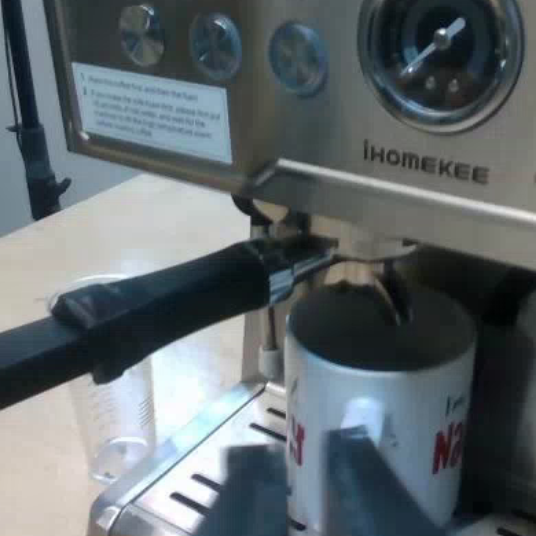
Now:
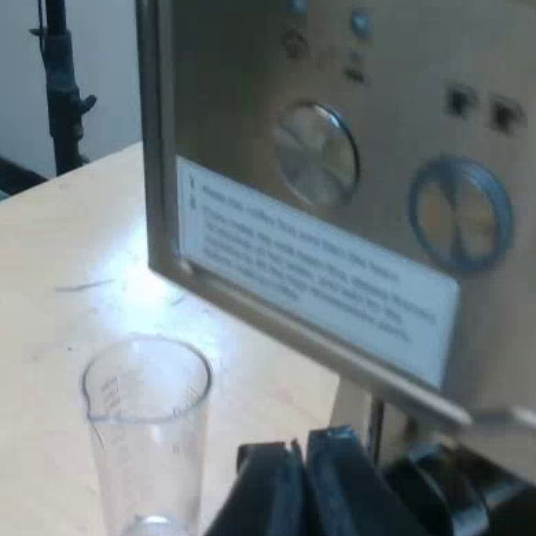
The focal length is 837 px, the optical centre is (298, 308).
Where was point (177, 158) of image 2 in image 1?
[72, 64]
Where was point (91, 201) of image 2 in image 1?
[63, 237]
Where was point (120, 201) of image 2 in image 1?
[88, 235]
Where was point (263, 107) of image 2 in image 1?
[111, 14]
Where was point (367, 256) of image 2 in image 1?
[179, 90]
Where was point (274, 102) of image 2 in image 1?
[116, 8]
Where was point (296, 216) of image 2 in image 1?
[140, 78]
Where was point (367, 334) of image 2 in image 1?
[190, 143]
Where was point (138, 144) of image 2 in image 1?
[102, 194]
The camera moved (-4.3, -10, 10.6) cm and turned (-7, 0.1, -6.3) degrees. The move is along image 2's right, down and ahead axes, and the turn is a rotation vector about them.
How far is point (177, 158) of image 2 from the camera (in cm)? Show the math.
Match in image 1: (72, 64)
Lens distortion: small
Without the rotation = (72, 64) rotated by (7, -0.1, 6.3) degrees = (95, -77)
Shift in y = -77 - 158 = -235 px
Pixels from centre = -77 - 308 = -385 px
Depth = (focal length * move down - pixels from centre * move ahead) / shift = (837 * (-10) - (-385) * 10.6) / (-235) = (-8370 - (-4081)) / (-235) = -4289 / (-235) = 18.3 cm
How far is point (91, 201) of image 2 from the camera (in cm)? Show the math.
Match in image 1: (63, 237)
Lens distortion: small
Without the rotation = (63, 237) rotated by (7, -0.1, 6.3) degrees = (72, 106)
Shift in y = 106 - 201 = -95 px
Pixels from centre = 106 - 308 = -202 px
Depth = (focal length * move down - pixels from centre * move ahead) / shift = (837 * (-10) - (-202) * 10.6) / (-95) = (-8370 - (-2141.2)) / (-95) = -6228.8 / (-95) = 65.6 cm
